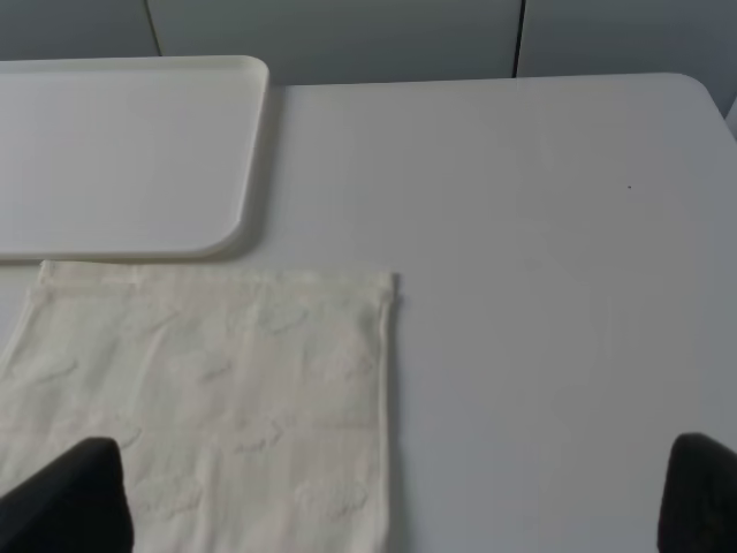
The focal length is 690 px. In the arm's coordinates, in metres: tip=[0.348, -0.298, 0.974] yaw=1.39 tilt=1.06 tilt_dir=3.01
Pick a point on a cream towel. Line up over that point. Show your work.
Cream towel: at (220, 393)
Where the gripper would land: below the picture
Offset right in the picture: about -0.114 m
Offset up in the picture: about 0.160 m
Picture right, in the arm's axes = (cos(yaw), sin(yaw)) = (cos(1.39), sin(1.39)) = (0.180, 0.984)
Picture up, in the arm's axes = (-sin(yaw), cos(yaw)) = (-0.984, 0.180)
Move = offset right * picture right + offset up * picture up = -0.114 * (0.180, 0.984) + 0.160 * (-0.984, 0.180) = (-0.178, -0.083) m
Target = tip + move = (0.348, -0.298) + (-0.178, -0.083) = (0.170, -0.381) m
Length of the move = sqrt((-0.178)^2 + (-0.083)^2) = 0.196 m
Lined up before the move (within 0.02 m)? 0.196 >= 0.02, so no
